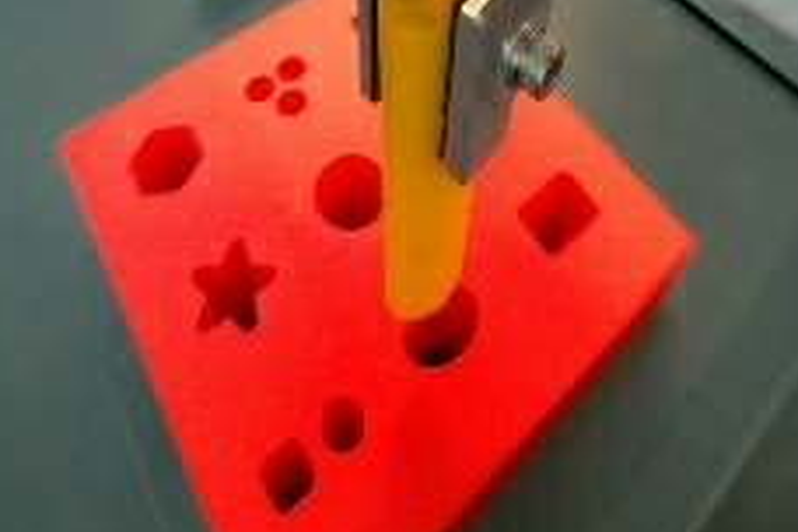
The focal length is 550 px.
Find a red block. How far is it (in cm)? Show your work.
Position in the image: (334, 449)
Endpoints: (133, 97), (507, 470)
Size in the image = √((507 - 133)² + (470 - 97)²) = 528 px
Real size ≈ 23.5 cm
Distance from the camera = focal length · real size / size in the image = 550 · 23.5 / 528 = 24.5 cm
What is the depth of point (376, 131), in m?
0.286
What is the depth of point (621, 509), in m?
0.252
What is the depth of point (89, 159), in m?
0.274
